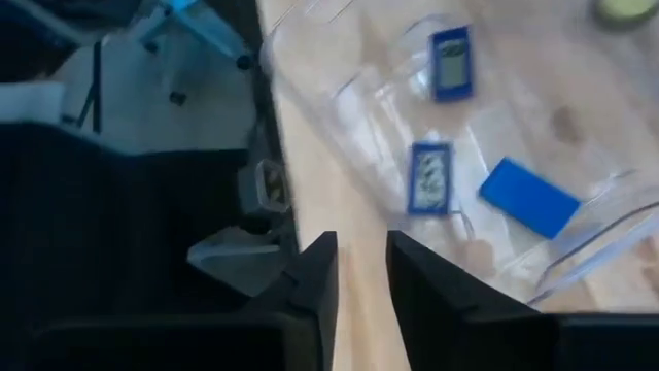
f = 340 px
[request] Is the gripper situated to the left of the blue rectangle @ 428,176? Return a boolean.
[reply] True
[request] in the photo, which way should the gripper shift sideways to get out of the way of the small blue block @ 516,191?
[reply] Left
